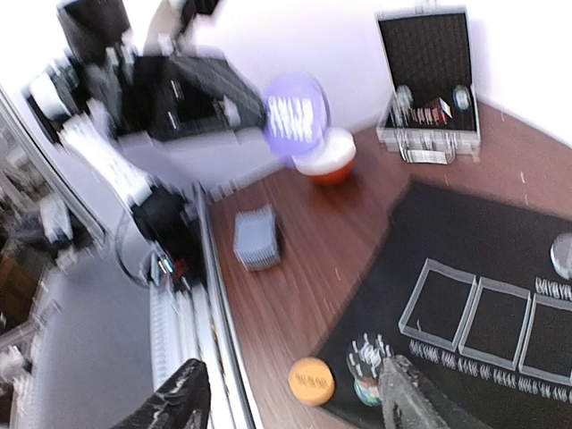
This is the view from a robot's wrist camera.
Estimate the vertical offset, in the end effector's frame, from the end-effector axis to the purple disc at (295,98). 3.2 in up
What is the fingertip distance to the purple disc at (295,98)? 4.9 in
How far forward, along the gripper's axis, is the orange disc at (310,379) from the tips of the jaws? 5.6 in
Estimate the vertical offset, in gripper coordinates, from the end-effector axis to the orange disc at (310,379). 8.0 in down
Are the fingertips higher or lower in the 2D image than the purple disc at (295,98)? Lower
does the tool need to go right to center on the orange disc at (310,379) Yes
